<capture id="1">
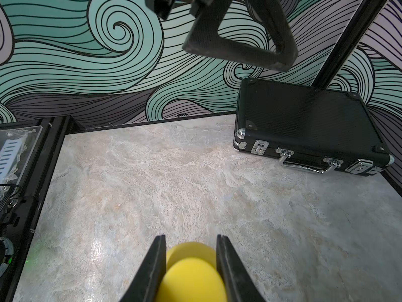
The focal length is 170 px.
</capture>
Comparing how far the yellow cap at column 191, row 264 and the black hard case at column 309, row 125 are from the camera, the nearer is the yellow cap.
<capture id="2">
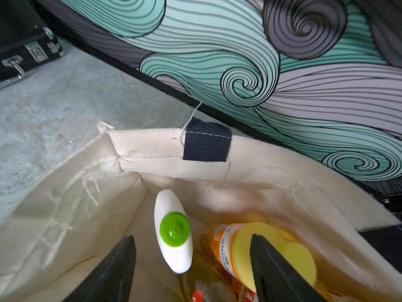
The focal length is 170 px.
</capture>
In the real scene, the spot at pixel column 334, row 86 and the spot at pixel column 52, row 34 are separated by 619 mm, point to point.
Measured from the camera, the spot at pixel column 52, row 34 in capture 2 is 379 mm away.
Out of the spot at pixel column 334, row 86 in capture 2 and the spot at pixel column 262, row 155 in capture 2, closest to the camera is the spot at pixel column 262, row 155 in capture 2.
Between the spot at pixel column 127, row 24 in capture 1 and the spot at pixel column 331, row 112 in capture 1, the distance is 479 mm.
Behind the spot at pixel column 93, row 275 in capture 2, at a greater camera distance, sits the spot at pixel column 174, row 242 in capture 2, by 91 mm.
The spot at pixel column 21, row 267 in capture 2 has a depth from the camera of 115 mm.
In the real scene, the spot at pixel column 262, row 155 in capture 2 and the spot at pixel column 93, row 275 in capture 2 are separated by 140 mm, point to point.
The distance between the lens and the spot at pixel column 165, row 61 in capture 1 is 394 mm.
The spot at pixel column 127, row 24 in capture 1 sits 325 mm from the camera.
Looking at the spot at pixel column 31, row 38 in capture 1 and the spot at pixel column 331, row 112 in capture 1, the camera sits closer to the spot at pixel column 31, row 38 in capture 1.
